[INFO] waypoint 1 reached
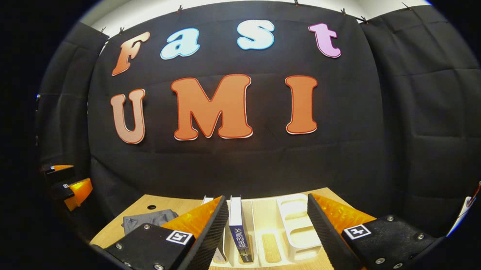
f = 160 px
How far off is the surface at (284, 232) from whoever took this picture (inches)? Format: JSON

{"estimate_in": 12.8}

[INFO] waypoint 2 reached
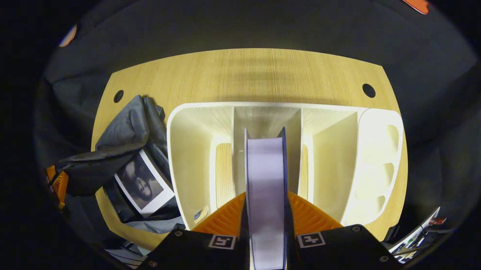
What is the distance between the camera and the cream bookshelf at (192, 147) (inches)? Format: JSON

{"estimate_in": 10.0}

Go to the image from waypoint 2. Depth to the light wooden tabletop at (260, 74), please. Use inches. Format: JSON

{"estimate_in": 15.2}

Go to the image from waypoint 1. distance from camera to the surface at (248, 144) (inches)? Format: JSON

{"estimate_in": 26.8}

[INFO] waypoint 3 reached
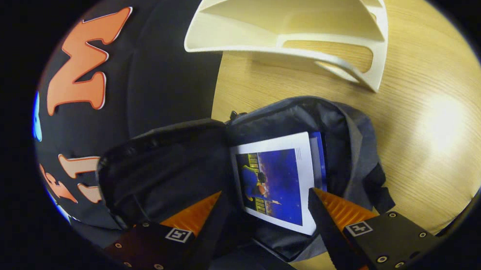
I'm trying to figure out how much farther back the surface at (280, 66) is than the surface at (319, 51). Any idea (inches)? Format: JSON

{"estimate_in": 3.1}

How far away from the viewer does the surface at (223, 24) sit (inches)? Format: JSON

{"estimate_in": 7.5}

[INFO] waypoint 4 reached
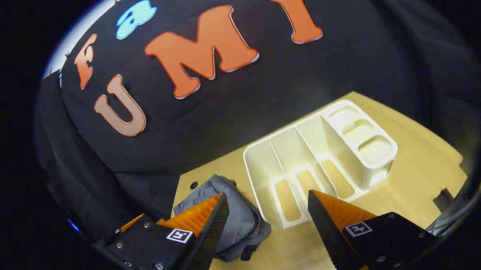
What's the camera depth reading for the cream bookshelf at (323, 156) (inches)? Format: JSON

{"estimate_in": 17.9}

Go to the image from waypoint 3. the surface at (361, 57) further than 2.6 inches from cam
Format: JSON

{"estimate": true}

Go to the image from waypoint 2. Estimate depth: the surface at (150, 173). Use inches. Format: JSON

{"estimate_in": 12.3}

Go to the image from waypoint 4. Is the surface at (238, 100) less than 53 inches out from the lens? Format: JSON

{"estimate": true}

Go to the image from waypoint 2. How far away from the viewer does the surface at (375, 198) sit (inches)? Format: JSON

{"estimate_in": 6.4}

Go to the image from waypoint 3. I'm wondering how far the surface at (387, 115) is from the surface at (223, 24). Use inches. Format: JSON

{"estimate_in": 11.3}

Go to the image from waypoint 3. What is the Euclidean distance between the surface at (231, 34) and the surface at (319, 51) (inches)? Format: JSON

{"estimate_in": 5.9}

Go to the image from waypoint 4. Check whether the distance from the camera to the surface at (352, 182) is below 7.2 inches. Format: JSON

{"estimate": false}

